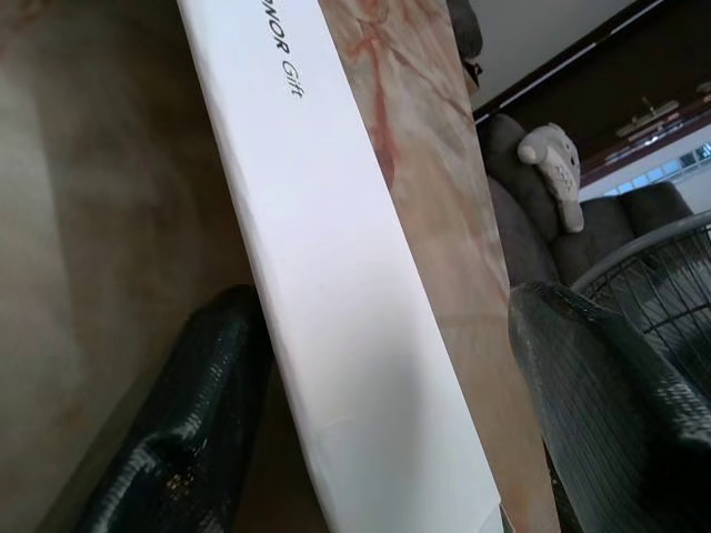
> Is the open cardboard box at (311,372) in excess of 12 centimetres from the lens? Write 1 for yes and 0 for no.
not in this picture
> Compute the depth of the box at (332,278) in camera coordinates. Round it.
10 centimetres
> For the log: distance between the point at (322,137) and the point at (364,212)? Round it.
2 centimetres
